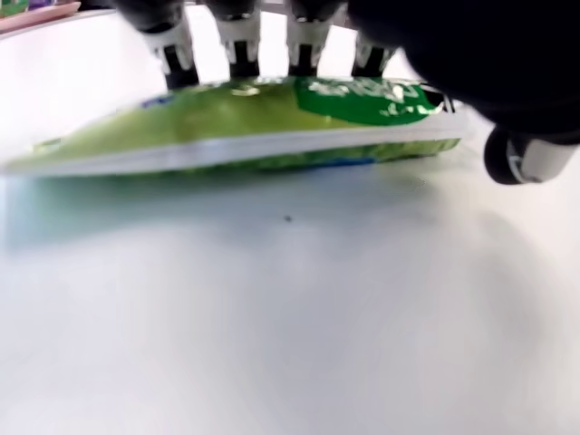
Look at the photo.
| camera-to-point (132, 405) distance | 0.065 m |
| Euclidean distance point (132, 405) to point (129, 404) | 0.001 m |
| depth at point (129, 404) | 0.065 m |
